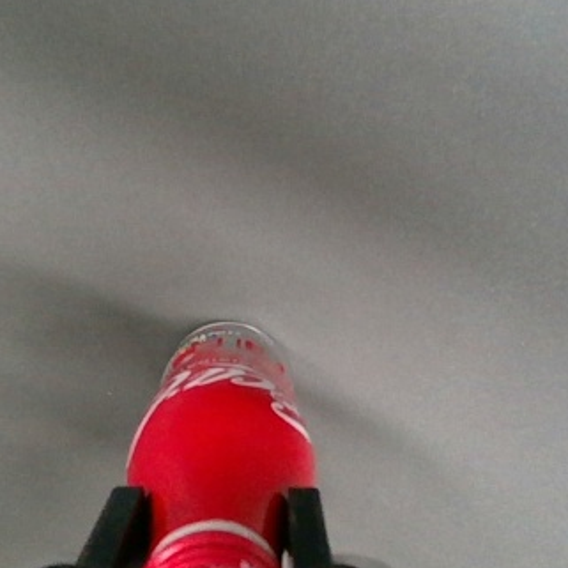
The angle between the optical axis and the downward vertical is 7 degrees.
